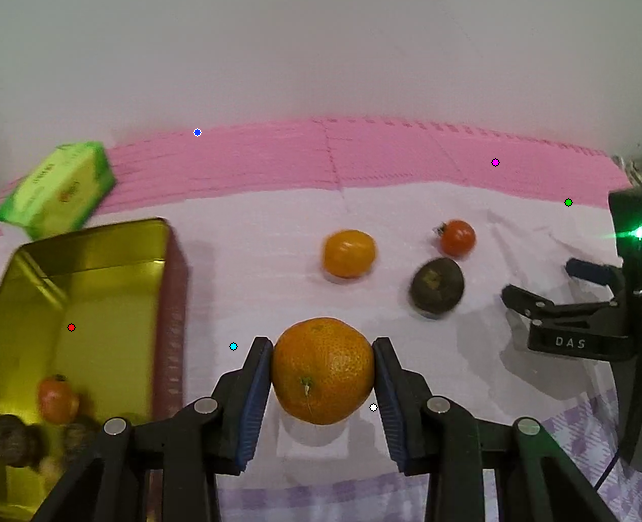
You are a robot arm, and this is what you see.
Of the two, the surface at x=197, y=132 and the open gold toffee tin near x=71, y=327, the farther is the surface at x=197, y=132.
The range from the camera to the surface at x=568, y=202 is 33 centimeters.
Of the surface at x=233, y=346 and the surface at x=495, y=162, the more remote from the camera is the surface at x=495, y=162.
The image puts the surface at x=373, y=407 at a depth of 18 centimeters.
